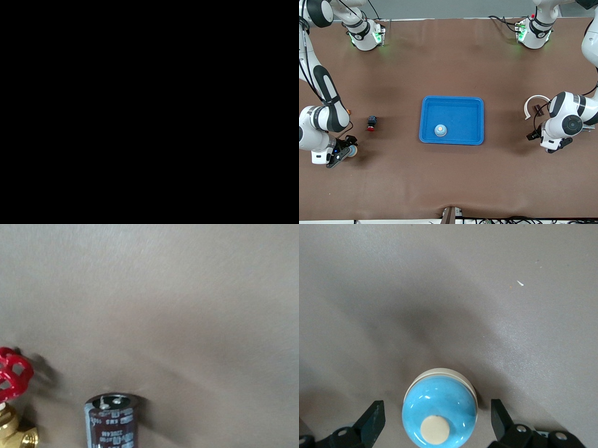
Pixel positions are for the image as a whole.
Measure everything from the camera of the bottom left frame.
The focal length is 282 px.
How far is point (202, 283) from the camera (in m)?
0.149
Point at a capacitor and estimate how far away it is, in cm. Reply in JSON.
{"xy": [113, 438], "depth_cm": 15.1}
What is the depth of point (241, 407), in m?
0.164
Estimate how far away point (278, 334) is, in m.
0.150
